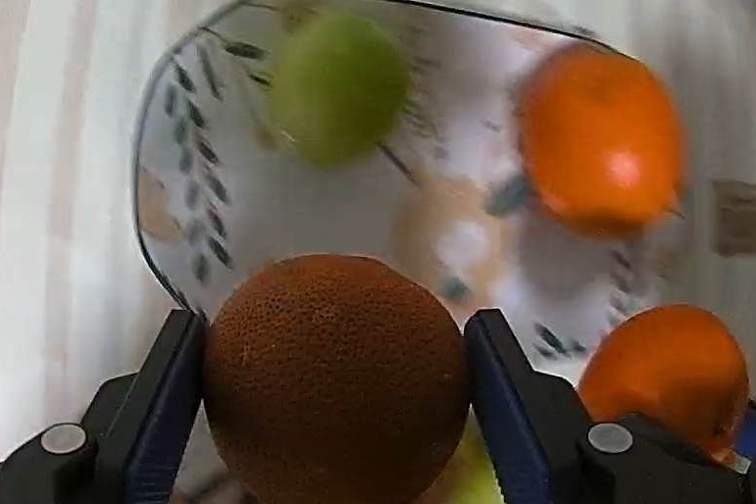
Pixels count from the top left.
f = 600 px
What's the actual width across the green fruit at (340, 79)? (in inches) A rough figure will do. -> approx. 2 inches
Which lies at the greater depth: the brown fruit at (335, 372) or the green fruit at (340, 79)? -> the green fruit
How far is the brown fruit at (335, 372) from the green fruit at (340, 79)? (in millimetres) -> approx. 132 millimetres
